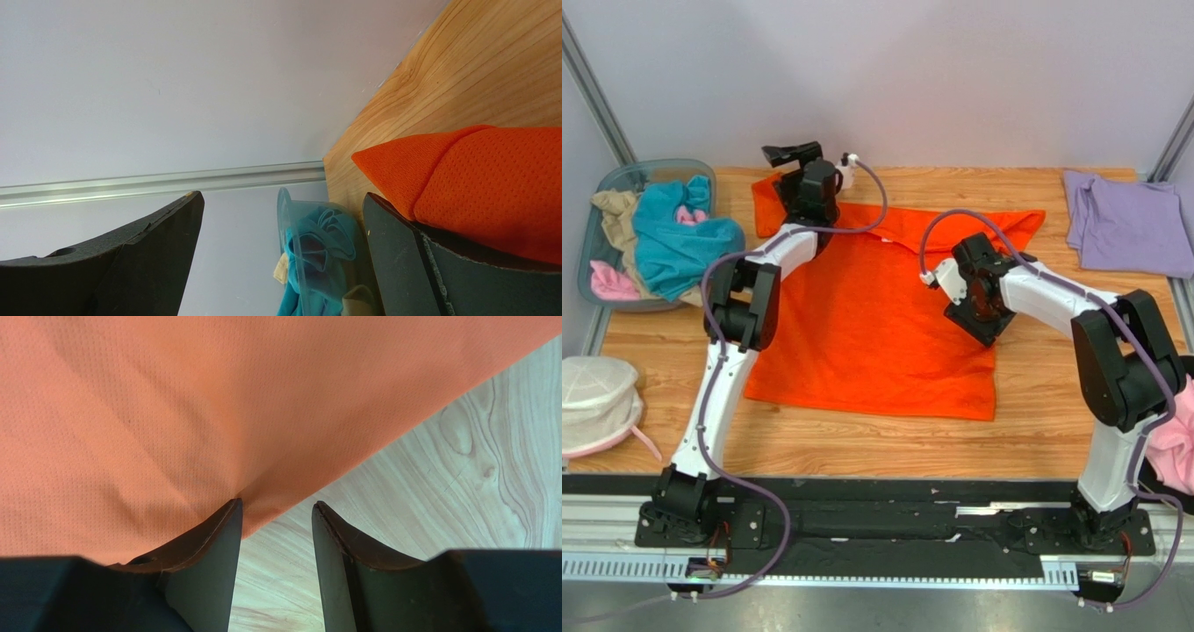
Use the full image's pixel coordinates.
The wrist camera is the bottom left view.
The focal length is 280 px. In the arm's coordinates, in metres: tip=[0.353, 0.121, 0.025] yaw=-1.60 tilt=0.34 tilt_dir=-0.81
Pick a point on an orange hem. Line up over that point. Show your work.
Orange hem: pixel (198, 414)
Where the gripper would land: (272, 494)
Gap right in the picture ≈ -0.032 m
Gap up in the picture ≈ 0.051 m
Picture right, in the arm's axes = (cos(yaw), sin(yaw)) = (cos(-1.60), sin(-1.60)) = (-0.029, -1.000)
Picture up, in the arm's axes = (-sin(yaw), cos(yaw)) = (1.000, -0.029)
Move = gap right · picture right + gap up · picture up = -0.032 · (-0.029, -1.000) + 0.051 · (1.000, -0.029) = (0.052, 0.031) m
New position = tip + move = (0.353, 0.121) + (0.052, 0.031) = (0.405, 0.152) m
Distance to move = √(0.052² + 0.031²) = 0.061 m
Lined up already (within 0.02 m)? 0.061 ≥ 0.02, so no
